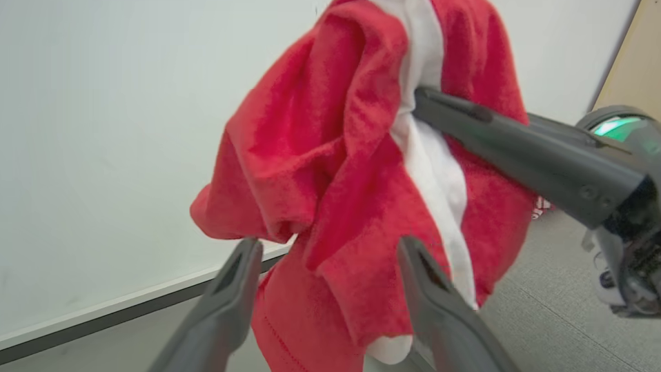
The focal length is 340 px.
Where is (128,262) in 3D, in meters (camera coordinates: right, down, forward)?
(-0.406, 0.153, 0.652)

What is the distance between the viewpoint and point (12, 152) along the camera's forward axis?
0.483m

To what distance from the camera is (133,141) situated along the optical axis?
1.882 ft

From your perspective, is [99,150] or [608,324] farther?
[99,150]

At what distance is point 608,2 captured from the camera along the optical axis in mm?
1208

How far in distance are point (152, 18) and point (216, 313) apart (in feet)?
1.911

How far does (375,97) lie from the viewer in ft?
0.385

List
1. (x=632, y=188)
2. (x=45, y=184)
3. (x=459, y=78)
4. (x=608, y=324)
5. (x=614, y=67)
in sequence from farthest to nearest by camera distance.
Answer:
(x=614, y=67) > (x=45, y=184) > (x=608, y=324) > (x=459, y=78) > (x=632, y=188)

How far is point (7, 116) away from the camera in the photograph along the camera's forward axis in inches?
18.28

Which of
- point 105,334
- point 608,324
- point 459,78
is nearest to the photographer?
point 459,78

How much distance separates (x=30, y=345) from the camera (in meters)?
0.594

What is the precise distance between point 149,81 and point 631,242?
2.040 ft

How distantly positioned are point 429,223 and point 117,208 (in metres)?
0.641

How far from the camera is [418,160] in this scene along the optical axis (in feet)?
0.415

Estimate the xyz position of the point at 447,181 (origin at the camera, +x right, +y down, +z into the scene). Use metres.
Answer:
(0.044, -0.001, 0.129)

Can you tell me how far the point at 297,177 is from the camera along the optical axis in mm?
117

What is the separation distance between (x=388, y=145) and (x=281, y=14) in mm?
590

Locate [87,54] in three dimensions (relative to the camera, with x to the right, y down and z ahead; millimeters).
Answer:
(-355, -193, 494)

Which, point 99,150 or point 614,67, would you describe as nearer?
point 99,150

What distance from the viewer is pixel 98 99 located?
522 millimetres

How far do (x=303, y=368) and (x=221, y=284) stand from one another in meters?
0.097

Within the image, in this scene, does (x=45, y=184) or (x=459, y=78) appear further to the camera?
(x=45, y=184)

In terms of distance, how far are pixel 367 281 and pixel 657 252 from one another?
0.093m
